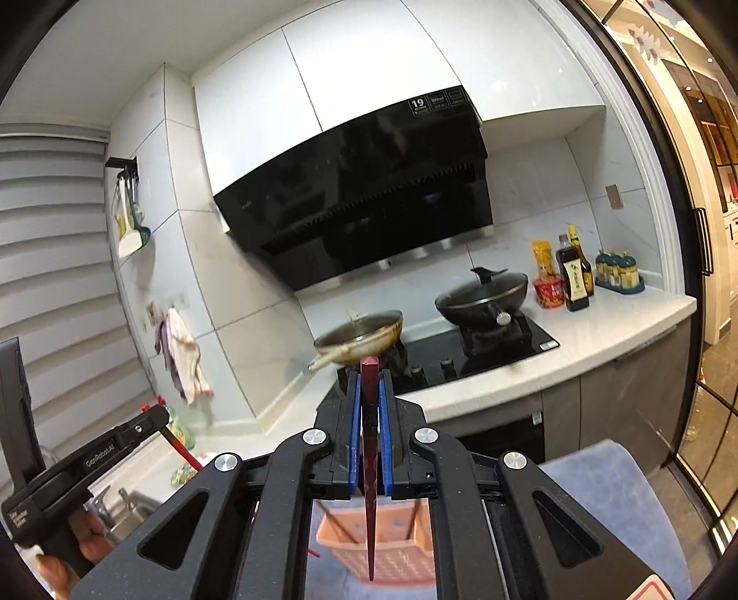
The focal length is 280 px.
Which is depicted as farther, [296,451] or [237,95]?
[237,95]

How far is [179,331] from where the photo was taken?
746mm

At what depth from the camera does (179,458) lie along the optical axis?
73.8cm

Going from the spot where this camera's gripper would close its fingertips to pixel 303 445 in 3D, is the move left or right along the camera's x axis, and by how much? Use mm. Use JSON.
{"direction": "left", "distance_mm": 20}

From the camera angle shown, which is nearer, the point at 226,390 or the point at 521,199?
the point at 226,390

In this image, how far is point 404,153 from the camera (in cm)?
74.7

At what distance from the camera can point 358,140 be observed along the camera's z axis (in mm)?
731

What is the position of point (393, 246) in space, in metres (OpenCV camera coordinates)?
(0.088, -0.247, 1.086)

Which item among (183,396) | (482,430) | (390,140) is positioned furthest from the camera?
(183,396)

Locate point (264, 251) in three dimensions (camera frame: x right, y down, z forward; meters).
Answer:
(-0.409, -0.228, 1.039)

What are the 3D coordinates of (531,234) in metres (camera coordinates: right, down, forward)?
(0.679, -0.320, 1.047)

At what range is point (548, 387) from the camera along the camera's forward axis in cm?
60.3

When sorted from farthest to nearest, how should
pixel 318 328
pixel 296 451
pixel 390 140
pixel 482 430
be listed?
pixel 318 328 → pixel 390 140 → pixel 482 430 → pixel 296 451

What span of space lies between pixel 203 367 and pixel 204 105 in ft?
3.338

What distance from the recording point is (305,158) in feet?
2.514

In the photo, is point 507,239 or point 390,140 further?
point 507,239

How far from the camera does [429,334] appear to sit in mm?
1180

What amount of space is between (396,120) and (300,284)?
775 mm

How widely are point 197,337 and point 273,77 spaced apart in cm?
93.1

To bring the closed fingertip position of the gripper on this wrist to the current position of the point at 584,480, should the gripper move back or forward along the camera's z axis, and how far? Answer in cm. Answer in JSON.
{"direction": "forward", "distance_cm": 17.9}

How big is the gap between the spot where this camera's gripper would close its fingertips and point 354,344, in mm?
720

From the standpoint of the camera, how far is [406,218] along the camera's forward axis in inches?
39.68

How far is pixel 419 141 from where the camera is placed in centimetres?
72.0

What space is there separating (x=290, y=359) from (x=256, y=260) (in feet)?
1.368

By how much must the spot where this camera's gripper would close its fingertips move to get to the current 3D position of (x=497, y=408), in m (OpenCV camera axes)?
(0.316, 0.209, 0.510)

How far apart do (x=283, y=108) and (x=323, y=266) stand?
0.641 m

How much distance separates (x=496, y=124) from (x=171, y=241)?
1.078 meters
